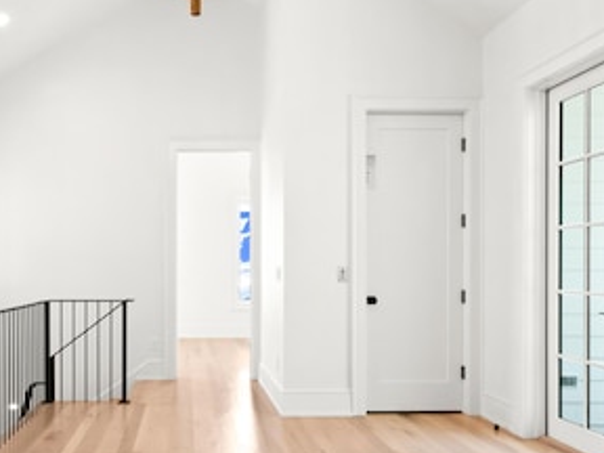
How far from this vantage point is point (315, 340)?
16.7ft

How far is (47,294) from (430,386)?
3.58 metres

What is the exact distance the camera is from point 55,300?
6.04 m

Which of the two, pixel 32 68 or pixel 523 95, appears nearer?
pixel 523 95

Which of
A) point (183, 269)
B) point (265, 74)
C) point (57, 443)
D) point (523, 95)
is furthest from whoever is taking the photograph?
point (183, 269)

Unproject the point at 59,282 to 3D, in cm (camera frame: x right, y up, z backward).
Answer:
(-233, -53, -637)

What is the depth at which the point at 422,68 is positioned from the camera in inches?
211

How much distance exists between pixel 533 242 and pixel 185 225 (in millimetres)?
6852

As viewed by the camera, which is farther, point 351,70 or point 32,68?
point 32,68

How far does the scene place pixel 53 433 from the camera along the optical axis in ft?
14.3

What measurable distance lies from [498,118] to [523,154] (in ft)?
1.52

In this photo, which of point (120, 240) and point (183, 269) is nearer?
point (120, 240)

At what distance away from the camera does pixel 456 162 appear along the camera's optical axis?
546cm

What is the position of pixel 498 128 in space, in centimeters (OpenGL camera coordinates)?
(133, 67, -519)

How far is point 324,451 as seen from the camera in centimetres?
414

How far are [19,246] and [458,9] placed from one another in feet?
14.1

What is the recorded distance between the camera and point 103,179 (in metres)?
6.46

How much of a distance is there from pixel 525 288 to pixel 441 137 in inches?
52.4

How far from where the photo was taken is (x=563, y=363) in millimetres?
4595

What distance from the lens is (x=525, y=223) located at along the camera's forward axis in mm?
4807

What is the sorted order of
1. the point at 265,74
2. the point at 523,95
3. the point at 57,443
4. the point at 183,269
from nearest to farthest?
the point at 57,443
the point at 523,95
the point at 265,74
the point at 183,269

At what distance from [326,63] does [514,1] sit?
1.27 meters

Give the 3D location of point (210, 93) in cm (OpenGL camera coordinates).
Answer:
(-90, 127, -665)
